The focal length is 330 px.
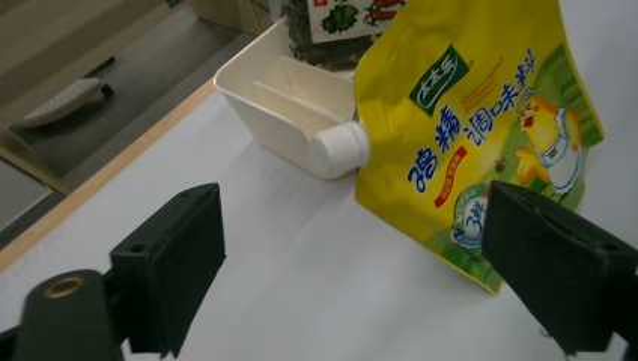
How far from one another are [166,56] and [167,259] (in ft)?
6.589

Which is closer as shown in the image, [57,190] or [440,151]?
[440,151]

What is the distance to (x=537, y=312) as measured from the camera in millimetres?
78

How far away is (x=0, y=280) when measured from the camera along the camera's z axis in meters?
0.344

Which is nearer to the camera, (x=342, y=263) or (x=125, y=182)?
(x=342, y=263)

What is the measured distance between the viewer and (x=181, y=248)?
73 mm

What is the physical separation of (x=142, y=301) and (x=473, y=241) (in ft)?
0.622

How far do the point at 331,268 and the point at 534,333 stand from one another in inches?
5.97

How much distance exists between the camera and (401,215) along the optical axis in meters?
0.179

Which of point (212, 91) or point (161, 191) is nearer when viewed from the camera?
point (161, 191)

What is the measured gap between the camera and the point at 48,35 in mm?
1070

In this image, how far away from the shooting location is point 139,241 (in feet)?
0.218

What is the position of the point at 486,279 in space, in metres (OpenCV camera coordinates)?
(0.117, 0.069, 0.227)

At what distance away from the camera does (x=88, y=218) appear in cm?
36.9

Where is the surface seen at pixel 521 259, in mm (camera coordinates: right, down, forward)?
(51, 20, 82)

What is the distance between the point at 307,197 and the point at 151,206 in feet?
0.585

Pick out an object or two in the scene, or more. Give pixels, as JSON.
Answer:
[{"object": "white divided tray", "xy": [279, 113]}]

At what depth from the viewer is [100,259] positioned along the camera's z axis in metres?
0.333
